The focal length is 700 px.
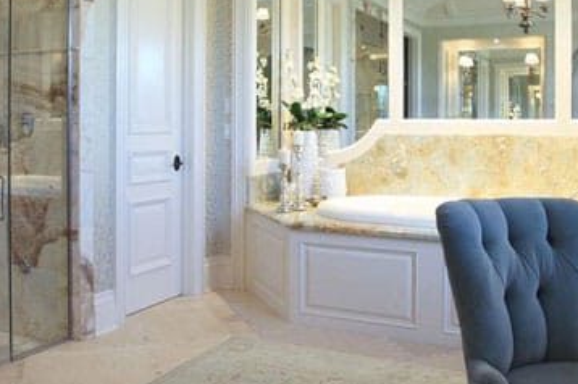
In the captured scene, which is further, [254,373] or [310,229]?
[310,229]

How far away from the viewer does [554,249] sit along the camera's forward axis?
85.2 inches

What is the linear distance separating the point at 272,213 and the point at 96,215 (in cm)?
114

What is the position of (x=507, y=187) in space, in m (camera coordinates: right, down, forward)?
(1.41, -0.04, 4.54)

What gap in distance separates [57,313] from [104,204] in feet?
2.06

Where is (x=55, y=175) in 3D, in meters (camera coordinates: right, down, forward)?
(-1.24, -0.10, 3.71)

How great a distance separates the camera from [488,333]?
6.39 feet

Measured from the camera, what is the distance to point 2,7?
3578mm

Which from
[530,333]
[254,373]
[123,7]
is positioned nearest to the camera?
[530,333]

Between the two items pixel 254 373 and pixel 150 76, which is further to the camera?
pixel 150 76

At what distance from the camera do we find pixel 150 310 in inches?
171

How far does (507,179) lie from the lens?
14.9 ft

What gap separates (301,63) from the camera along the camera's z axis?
5176 millimetres

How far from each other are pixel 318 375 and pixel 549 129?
7.39 feet

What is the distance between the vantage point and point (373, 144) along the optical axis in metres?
4.91

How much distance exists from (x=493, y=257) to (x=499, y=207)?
0.55ft

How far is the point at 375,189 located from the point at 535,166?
1072 millimetres

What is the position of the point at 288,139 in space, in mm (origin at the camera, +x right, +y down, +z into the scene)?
(-6, -388, 5029)

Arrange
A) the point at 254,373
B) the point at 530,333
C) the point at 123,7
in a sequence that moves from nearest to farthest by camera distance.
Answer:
the point at 530,333
the point at 254,373
the point at 123,7

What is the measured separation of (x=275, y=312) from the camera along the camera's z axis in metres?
4.32

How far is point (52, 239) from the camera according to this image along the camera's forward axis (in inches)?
147

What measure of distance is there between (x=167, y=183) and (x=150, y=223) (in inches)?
11.3
